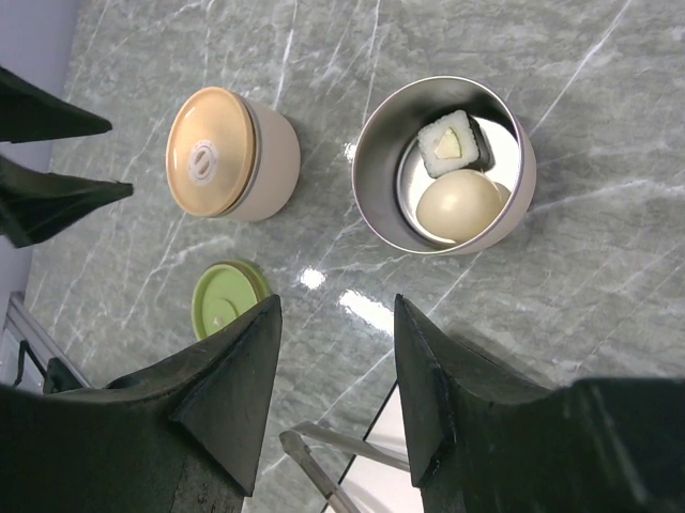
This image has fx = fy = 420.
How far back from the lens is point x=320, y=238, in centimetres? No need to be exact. 40
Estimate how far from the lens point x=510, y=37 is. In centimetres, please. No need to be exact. 31
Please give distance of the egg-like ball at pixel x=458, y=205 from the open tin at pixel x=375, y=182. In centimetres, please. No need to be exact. 7
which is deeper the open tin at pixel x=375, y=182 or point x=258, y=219 point x=258, y=219
